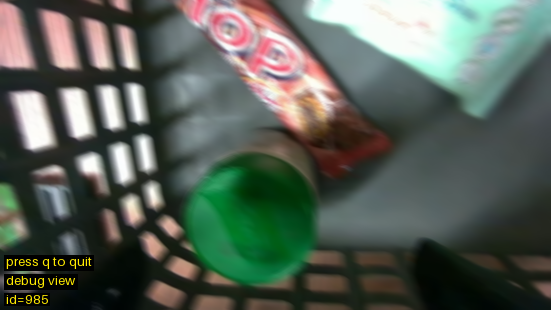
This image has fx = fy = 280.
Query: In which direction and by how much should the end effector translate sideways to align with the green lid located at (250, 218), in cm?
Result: Left: 1.2 cm
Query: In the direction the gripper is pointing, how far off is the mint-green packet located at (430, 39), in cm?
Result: 10.5 cm
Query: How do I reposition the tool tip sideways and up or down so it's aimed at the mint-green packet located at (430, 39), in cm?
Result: Right: 9.1 cm, up: 6.2 cm
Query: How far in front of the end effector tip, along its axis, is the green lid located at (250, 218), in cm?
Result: 3.7 cm
